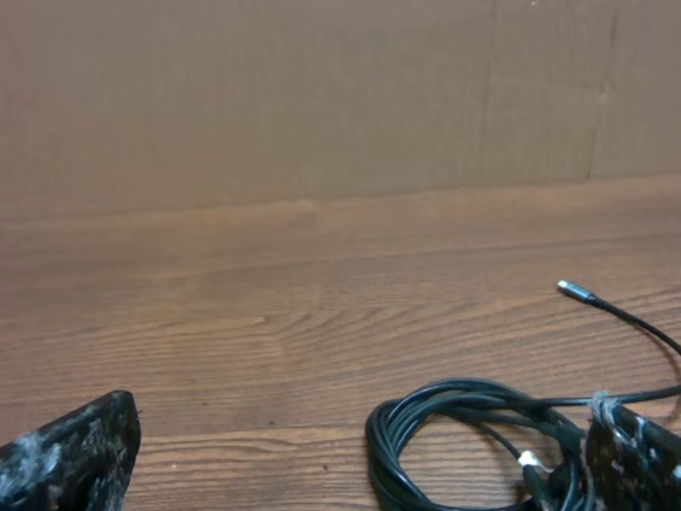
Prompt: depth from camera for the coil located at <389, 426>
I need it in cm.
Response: 27.8

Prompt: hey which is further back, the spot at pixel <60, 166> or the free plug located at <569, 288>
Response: spot at pixel <60, 166>

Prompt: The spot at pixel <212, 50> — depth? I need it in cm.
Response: 53.1

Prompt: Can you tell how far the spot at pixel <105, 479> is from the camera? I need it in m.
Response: 0.086

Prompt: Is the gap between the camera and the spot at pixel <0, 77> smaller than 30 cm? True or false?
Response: False.

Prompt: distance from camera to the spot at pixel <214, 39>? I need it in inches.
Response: 20.7

